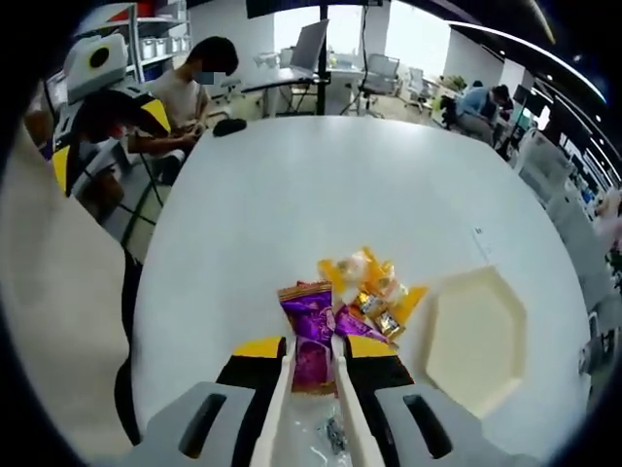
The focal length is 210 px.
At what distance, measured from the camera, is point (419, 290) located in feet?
0.708

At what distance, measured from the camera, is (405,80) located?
291.4 centimetres

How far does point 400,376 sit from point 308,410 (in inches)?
6.24

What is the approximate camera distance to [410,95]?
3004 millimetres

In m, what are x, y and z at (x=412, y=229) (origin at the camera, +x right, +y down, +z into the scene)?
(0.154, -0.016, 0.298)

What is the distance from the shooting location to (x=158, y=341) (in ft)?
0.584

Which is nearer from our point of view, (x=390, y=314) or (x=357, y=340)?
(x=357, y=340)

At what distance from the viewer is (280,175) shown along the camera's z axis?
362mm

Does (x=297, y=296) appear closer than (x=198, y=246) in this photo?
Yes

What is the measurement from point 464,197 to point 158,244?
60.0 centimetres

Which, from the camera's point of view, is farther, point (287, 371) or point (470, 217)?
point (470, 217)

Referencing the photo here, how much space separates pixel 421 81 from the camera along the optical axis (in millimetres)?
2577

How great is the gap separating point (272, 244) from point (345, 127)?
418 millimetres

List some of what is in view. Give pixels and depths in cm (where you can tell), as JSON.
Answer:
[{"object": "seated person", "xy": [190, 83]}, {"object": "hexagonal cream container", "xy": [475, 339], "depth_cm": 18.7}, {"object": "white table", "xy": [291, 204], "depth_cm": 31.7}, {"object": "purple candy wrapper", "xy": [311, 330], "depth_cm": 12.4}]

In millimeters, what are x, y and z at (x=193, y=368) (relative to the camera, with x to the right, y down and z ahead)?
(-139, 147, 169)

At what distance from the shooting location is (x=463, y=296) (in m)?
0.223

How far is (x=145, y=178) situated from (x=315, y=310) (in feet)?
6.926

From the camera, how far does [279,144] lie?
0.434 meters
